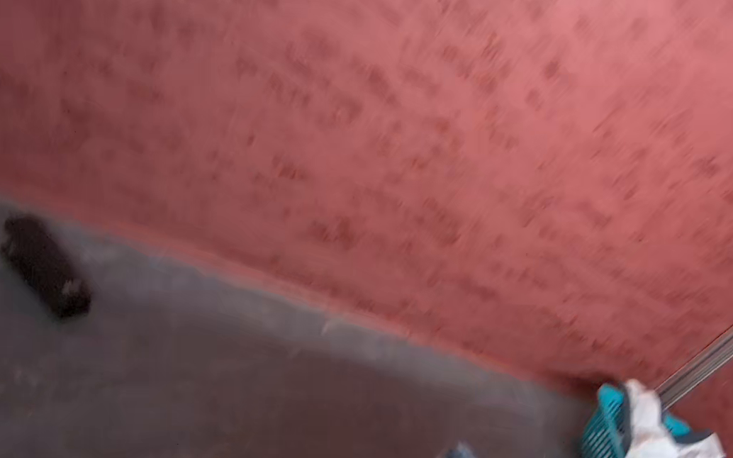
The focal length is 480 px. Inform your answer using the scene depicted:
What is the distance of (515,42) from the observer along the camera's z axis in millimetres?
545

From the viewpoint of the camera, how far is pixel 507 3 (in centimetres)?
52.6

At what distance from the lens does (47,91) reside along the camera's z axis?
61.9 cm

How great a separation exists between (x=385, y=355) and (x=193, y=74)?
40.6 cm

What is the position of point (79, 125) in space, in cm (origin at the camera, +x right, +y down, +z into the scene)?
(-30.0, -9.7, 63.7)

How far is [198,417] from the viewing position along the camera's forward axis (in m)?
0.54

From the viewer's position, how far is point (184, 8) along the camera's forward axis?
1.842 feet

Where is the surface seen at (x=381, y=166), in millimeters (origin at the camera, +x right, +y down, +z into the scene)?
(25, -71, 639)

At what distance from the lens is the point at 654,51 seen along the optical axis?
53.6 cm

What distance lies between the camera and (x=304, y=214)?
26.90 inches

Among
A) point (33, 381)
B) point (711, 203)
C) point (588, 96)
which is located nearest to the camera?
point (33, 381)

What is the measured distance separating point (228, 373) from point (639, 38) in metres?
0.60

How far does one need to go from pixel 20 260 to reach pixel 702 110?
0.80m

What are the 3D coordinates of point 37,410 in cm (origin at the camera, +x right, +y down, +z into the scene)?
(-28.3, 15.7, 49.1)

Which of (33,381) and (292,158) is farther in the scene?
(292,158)

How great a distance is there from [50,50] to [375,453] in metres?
0.52

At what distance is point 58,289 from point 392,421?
1.256 feet

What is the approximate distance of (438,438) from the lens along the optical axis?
64.5cm

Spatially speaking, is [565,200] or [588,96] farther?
[565,200]

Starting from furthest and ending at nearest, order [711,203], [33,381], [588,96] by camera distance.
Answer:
[711,203] → [588,96] → [33,381]

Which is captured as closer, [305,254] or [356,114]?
[356,114]

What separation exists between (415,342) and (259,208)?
0.30 m

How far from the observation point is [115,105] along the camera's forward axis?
2.041 ft
